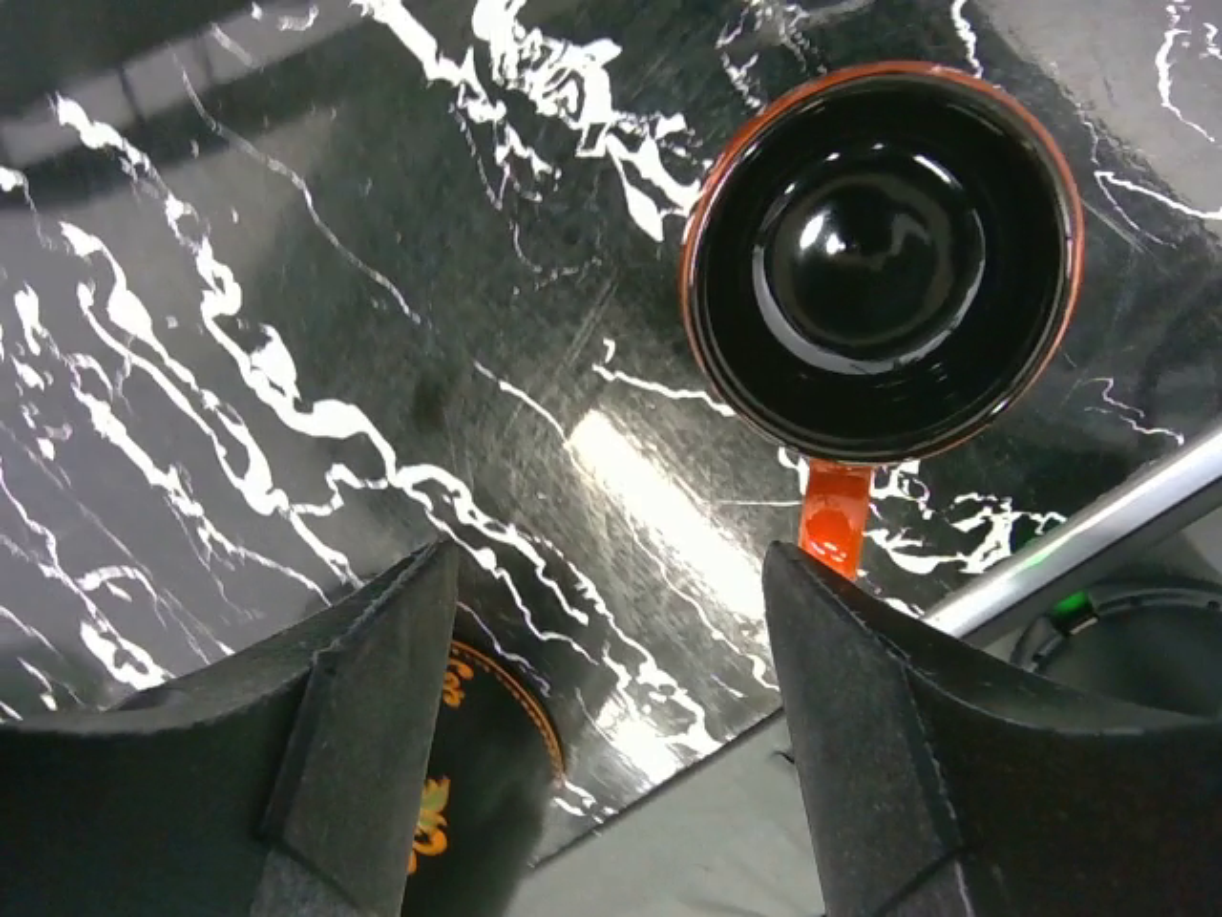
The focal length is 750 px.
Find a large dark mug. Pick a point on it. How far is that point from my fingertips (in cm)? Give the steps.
Where the fingertips would meet: at (609, 564), depth ≈ 14.9 cm
Large dark mug: at (881, 277), depth ≈ 18.4 cm
Ahead = object depth − fingertip depth = 18.4 − 14.9 = 3.5 cm
Right of the fingertips ≈ 6.7 cm
Down from the fingertips ≈ -6.6 cm
Total distance = √(ahead² + right² + down²) = √(3.5² + 6.7² + (-6.6)²) = 10.0 cm
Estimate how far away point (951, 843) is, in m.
0.068
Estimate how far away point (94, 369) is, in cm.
27.9
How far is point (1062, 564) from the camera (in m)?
0.207
